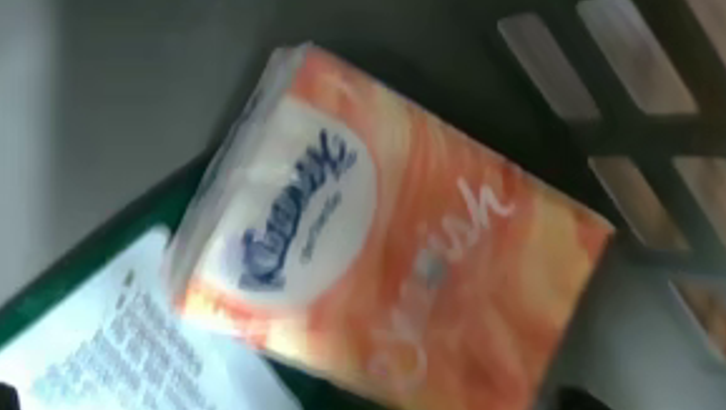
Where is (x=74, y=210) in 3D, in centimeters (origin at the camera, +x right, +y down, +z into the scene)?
(-5.9, 0.1, 16.0)

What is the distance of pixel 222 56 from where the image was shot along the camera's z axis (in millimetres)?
168

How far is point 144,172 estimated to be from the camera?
6.48 inches

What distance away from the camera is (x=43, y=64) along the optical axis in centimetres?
15.4

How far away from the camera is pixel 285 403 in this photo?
175 mm

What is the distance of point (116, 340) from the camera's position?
0.162 metres

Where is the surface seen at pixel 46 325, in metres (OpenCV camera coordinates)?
(-0.063, 0.024, 0.158)

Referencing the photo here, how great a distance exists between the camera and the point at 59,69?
0.156 meters

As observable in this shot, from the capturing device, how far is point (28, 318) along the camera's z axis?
157 millimetres

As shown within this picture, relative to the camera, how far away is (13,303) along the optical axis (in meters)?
0.157

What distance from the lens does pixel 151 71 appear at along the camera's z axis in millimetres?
162

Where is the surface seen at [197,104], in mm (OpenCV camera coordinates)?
(-35, -21, 167)
